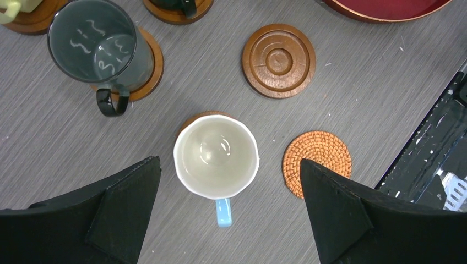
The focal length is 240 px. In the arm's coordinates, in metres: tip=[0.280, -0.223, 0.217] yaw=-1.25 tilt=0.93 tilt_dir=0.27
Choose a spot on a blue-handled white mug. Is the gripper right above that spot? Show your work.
Blue-handled white mug: pixel (216, 156)
Spot straight below the gripper: (222, 153)
Error right in the picture ~ -0.008 m
Error up in the picture ~ -0.004 m
Picture right, in the arm's axes = (cos(yaw), sin(yaw)) = (cos(-1.25), sin(-1.25)) = (0.315, -0.949)
Picture up, in the arm's axes = (-sin(yaw), cos(yaw)) = (0.949, 0.315)
Move = error right * picture right + error up * picture up = -0.008 * (0.315, -0.949) + (-0.004) * (0.949, 0.315) = (-0.006, 0.006) m
Goal = tip + move = (0.280, -0.223) + (-0.006, 0.006) = (0.274, -0.217) m
Length of the move = sqrt((-0.006)**2 + 0.006**2) = 0.008 m
Lined up (within 0.02 m)? 0.008 < 0.02, so yes
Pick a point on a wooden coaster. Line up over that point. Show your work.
Wooden coaster: pixel (279, 57)
Spot straight below the gripper: (222, 153)
Error right in the picture ~ 0.084 m
Error up in the picture ~ 0.141 m
Picture right, in the arm's axes = (cos(yaw), sin(yaw)) = (cos(-1.25), sin(-1.25)) = (0.315, -0.949)
Picture up, in the arm's axes = (-sin(yaw), cos(yaw)) = (0.949, 0.315)
Move = error right * picture right + error up * picture up = 0.084 * (0.315, -0.949) + 0.141 * (0.949, 0.315) = (0.160, -0.035) m
Goal = tip + move = (0.280, -0.223) + (0.160, -0.035) = (0.440, -0.258) m
Length of the move = sqrt(0.160**2 + (-0.035)**2) = 0.164 m
Lined up already (within 0.02 m)? 0.164 >= 0.02, so no
